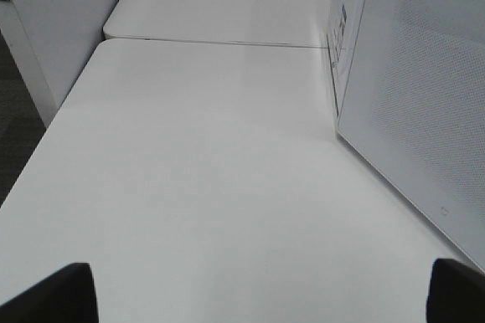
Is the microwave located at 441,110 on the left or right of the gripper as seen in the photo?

right

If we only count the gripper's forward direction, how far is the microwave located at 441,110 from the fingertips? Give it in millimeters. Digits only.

274

